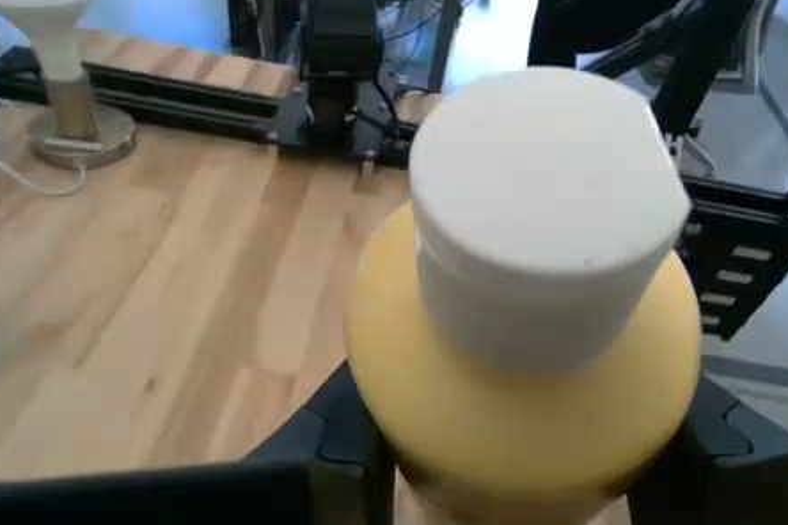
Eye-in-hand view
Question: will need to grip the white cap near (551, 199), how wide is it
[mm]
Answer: Something like 25 millimeters.

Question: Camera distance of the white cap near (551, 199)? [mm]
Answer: Looks like 53 millimeters.

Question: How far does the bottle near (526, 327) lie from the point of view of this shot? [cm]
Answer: Around 5.7 centimeters.

